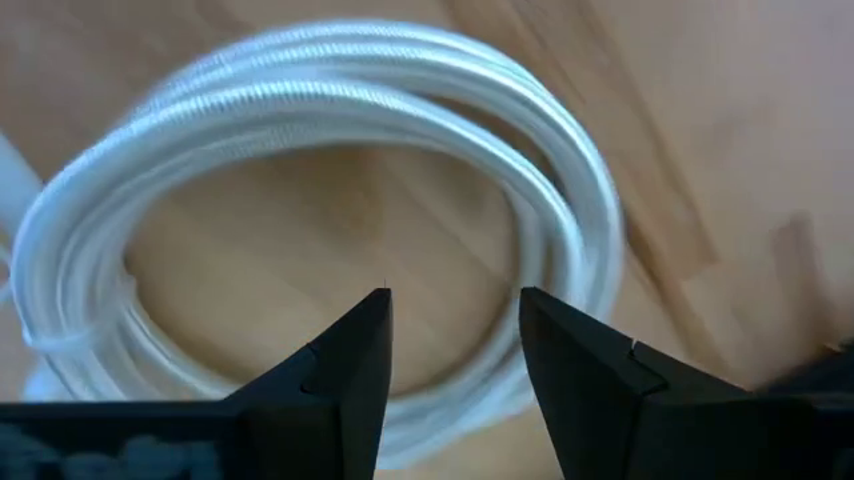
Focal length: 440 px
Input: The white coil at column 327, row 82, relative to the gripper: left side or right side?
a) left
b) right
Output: a) left
